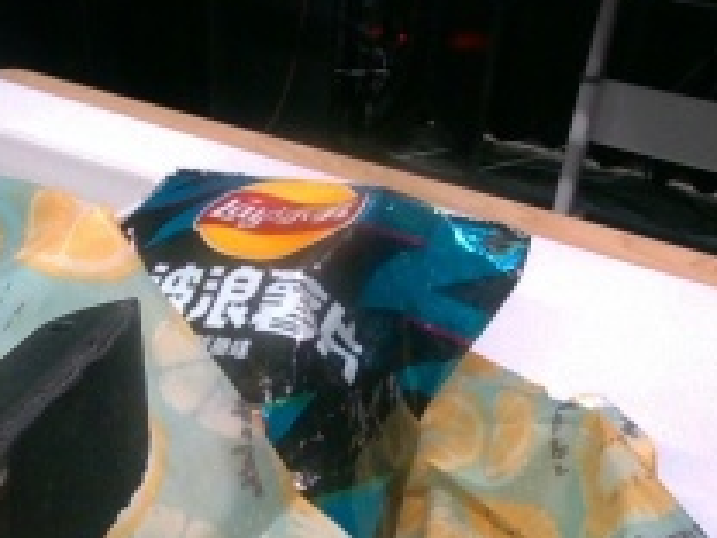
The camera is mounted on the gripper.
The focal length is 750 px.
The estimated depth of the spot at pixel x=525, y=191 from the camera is two hundred centimetres.
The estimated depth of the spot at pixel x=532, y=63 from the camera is two hundred ten centimetres.
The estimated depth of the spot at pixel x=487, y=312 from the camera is twenty-seven centimetres.
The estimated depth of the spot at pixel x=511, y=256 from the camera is twenty-six centimetres.
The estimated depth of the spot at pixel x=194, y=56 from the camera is one hundred sixty-eight centimetres.
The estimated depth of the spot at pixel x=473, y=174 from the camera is two hundred eight centimetres.
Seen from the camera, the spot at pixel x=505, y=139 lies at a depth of two hundred twenty-six centimetres.
